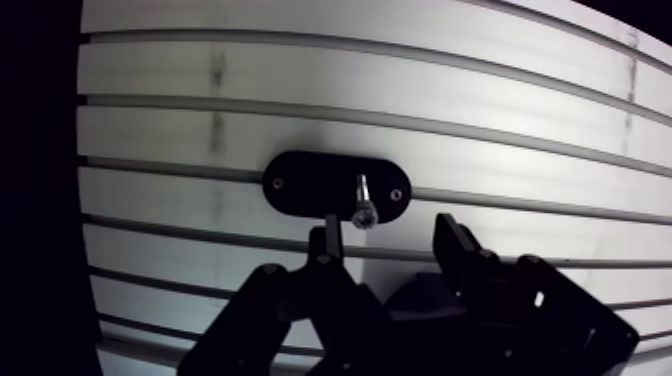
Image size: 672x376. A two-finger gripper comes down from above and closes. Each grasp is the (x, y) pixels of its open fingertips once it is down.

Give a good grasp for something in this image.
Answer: [[303, 224], [317, 138]]

